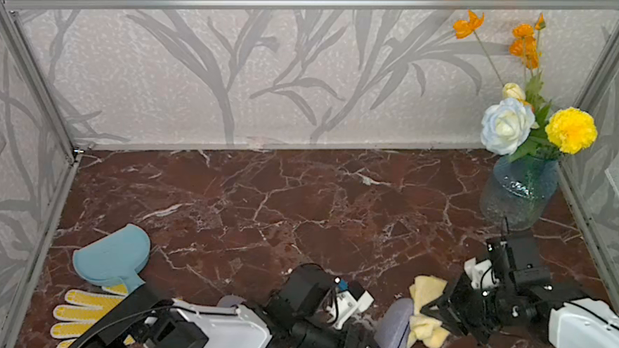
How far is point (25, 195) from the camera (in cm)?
109.9
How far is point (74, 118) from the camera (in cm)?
120.0
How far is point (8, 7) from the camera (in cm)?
96.0
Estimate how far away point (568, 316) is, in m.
0.587
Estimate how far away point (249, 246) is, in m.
1.062
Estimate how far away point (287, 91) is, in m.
1.164
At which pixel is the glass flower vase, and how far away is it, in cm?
(513, 192), 100.4 cm
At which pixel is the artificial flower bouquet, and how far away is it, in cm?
(523, 122), 79.9 cm
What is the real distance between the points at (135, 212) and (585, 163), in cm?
103.0
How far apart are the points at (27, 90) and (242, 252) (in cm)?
57.3
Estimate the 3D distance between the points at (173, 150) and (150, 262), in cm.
31.7
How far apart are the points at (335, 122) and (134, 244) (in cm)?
53.0
